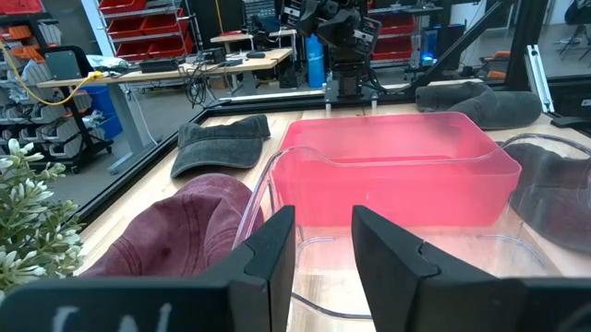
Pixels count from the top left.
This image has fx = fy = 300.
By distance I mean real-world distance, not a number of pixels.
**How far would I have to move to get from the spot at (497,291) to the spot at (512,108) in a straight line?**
That's roughly 25.1 inches.

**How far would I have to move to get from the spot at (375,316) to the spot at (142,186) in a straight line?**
That's roughly 18.3 inches.

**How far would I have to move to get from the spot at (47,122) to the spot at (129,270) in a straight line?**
That's roughly 113.8 inches.

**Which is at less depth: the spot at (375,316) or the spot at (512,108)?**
Pretty sure it's the spot at (375,316).

